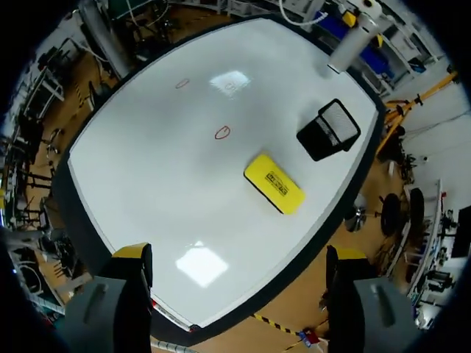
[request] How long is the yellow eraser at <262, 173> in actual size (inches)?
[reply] 4.4 in
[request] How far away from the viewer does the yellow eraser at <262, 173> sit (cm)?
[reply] 25.5 cm
